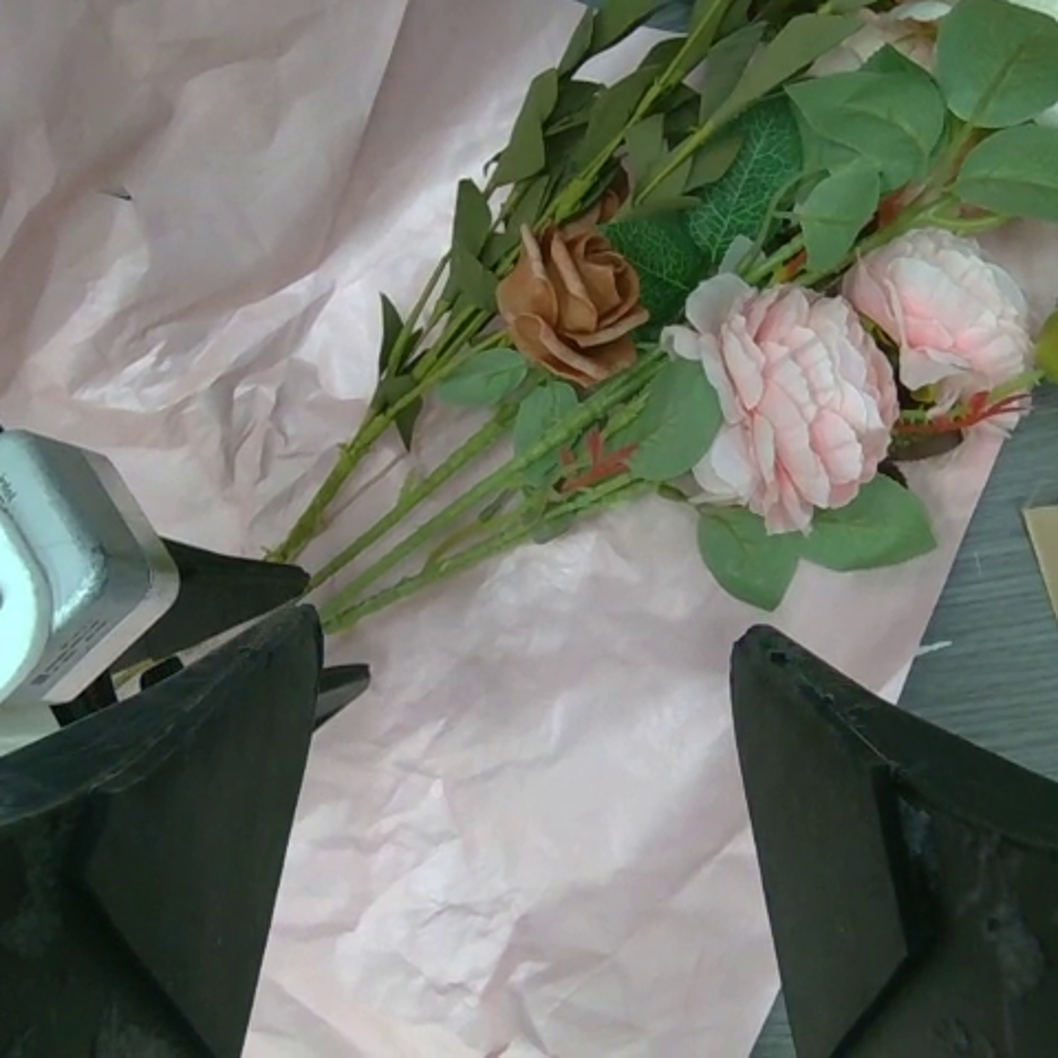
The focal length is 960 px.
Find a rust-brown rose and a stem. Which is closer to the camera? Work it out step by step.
Rust-brown rose: at (576, 314), depth ≈ 26.7 cm
Stem: at (607, 494), depth ≈ 30.9 cm
Compare the depths: 26.7 < 30.9
Closer: rust-brown rose
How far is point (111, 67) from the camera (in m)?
0.301
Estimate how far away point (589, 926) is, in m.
0.324
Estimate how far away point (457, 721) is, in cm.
35.5
